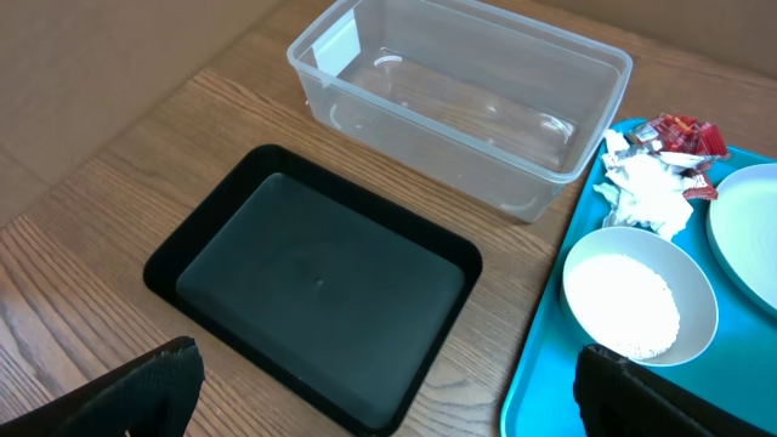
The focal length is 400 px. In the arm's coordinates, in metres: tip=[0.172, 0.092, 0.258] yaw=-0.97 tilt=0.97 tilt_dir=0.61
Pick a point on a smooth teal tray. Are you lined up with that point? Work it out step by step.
Smooth teal tray: at (730, 376)
Spot straight below the gripper: (391, 418)
Gap right in the image ≈ 0.288 m
Gap up in the image ≈ 0.033 m
Image right, in the arm's axes = (cos(yaw), sin(yaw)) = (cos(-0.97), sin(-0.97)) = (0.565, -0.825)
Image up, in the arm's axes = (-sin(yaw), cos(yaw)) = (0.825, 0.565)
Move = gap right * image right + gap up * image up = 0.288 * (0.565, -0.825) + 0.033 * (0.825, 0.565) = (0.190, -0.219) m
New position = tip + move = (0.172, 0.092) + (0.190, -0.219) = (0.362, -0.127) m
Length of the move = sqrt(0.190^2 + (-0.219)^2) = 0.290 m
Lined up (within 0.02 m)? 0.290 >= 0.02, so no
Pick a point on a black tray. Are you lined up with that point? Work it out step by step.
Black tray: at (322, 278)
Spot straight below the gripper: (391, 418)
Gap right in the image ≈ -0.069 m
Gap up in the image ≈ 0.124 m
Image right, in the arm's axes = (cos(yaw), sin(yaw)) = (cos(-0.97), sin(-0.97)) = (0.565, -0.825)
Image up, in the arm's axes = (-sin(yaw), cos(yaw)) = (0.825, 0.565)
Move = gap right * image right + gap up * image up = -0.069 * (0.565, -0.825) + 0.124 * (0.825, 0.565) = (0.063, 0.127) m
New position = tip + move = (0.172, 0.092) + (0.063, 0.127) = (0.235, 0.219) m
Length of the move = sqrt(0.063^2 + 0.127^2) = 0.142 m
Lined up (within 0.02 m)? 0.142 >= 0.02, so no
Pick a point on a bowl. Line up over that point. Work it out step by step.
Bowl: at (619, 240)
Spot straight below the gripper: (391, 418)
Gap right in the image ≈ 0.210 m
Gap up in the image ≈ 0.146 m
Image right, in the arm's axes = (cos(yaw), sin(yaw)) = (cos(-0.97), sin(-0.97)) = (0.565, -0.825)
Image up, in the arm's axes = (-sin(yaw), cos(yaw)) = (0.825, 0.565)
Move = gap right * image right + gap up * image up = 0.210 * (0.565, -0.825) + 0.146 * (0.825, 0.565) = (0.239, -0.091) m
New position = tip + move = (0.172, 0.092) + (0.239, -0.091) = (0.411, 0.001) m
Length of the move = sqrt(0.239^2 + (-0.091)^2) = 0.256 m
Lined up already (within 0.02 m)? 0.256 >= 0.02, so no
